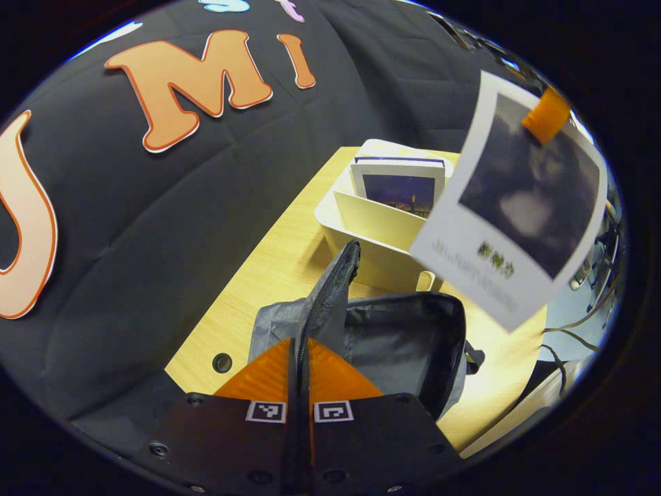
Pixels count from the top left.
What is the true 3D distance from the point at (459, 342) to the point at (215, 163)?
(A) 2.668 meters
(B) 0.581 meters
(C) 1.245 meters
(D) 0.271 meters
B
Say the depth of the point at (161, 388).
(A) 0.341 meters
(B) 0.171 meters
A
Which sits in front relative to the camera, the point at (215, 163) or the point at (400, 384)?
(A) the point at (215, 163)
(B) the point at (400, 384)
B
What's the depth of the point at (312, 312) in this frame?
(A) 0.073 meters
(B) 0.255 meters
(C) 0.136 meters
C
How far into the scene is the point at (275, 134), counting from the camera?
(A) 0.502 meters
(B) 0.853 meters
A
